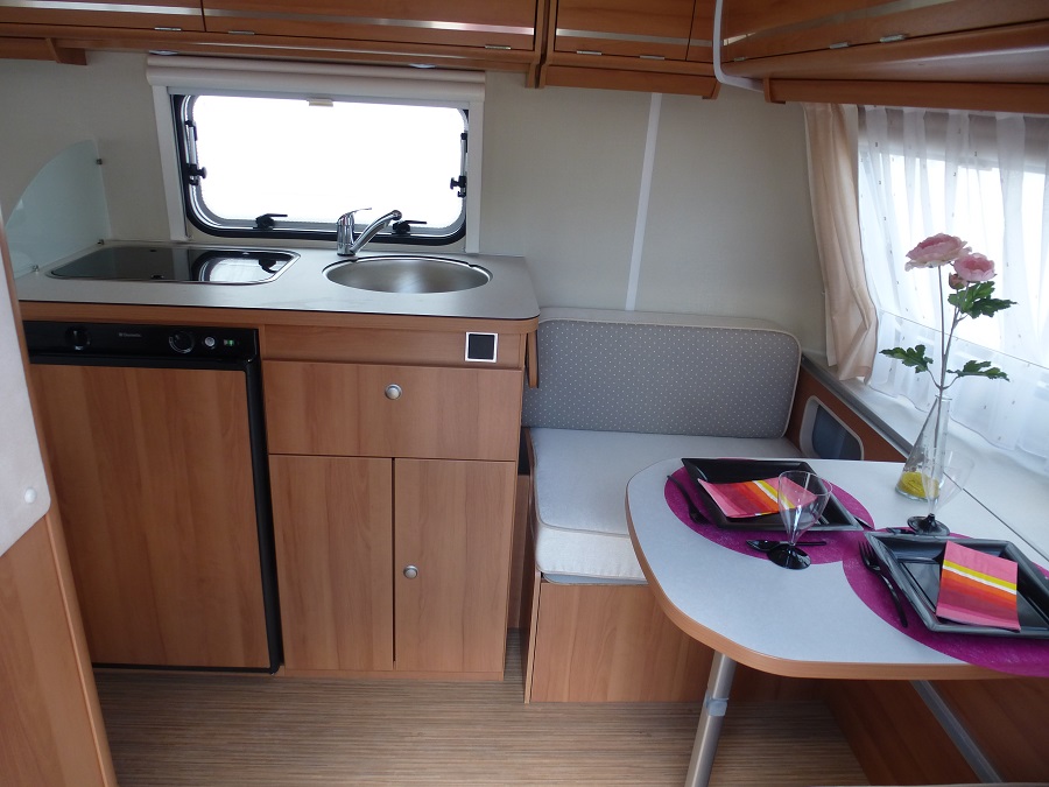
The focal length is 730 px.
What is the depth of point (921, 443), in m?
1.167
